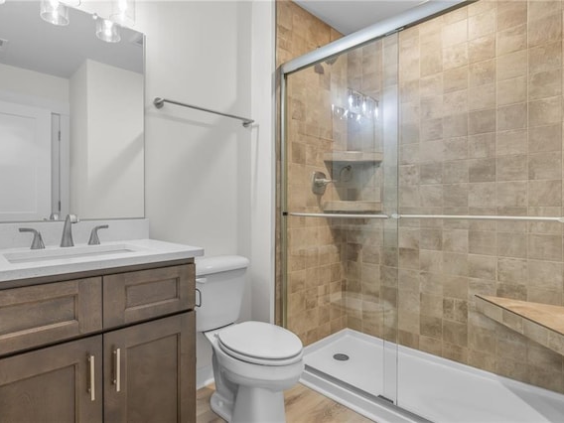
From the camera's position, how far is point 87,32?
161 centimetres

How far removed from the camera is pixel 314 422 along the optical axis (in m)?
1.70

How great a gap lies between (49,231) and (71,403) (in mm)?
729

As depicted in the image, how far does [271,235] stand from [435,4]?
4.85 feet

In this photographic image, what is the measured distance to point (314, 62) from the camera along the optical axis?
2135 mm

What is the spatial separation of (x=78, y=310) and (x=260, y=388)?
830mm

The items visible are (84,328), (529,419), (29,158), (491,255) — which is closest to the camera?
(84,328)

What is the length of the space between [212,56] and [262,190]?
2.85 feet

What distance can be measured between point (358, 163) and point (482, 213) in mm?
847

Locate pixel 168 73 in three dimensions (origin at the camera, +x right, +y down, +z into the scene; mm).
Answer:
(-624, -754, 1894)

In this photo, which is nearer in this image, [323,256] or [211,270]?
[211,270]

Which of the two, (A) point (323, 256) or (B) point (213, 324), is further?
(A) point (323, 256)

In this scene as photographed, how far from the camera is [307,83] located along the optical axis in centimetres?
221

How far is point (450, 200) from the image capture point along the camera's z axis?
2.30 meters

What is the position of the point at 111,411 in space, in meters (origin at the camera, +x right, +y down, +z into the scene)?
(-0.57, 0.67, 1.15)

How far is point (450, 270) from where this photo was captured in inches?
91.2

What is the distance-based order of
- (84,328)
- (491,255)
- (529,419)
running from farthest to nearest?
(491,255) → (529,419) → (84,328)

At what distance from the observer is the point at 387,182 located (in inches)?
74.9

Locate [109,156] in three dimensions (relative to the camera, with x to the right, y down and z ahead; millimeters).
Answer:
(-836, -267, 1671)

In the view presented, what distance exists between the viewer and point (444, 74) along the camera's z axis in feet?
7.57

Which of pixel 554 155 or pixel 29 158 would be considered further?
pixel 554 155

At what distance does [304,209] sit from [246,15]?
131cm

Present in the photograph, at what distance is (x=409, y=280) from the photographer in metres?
2.47
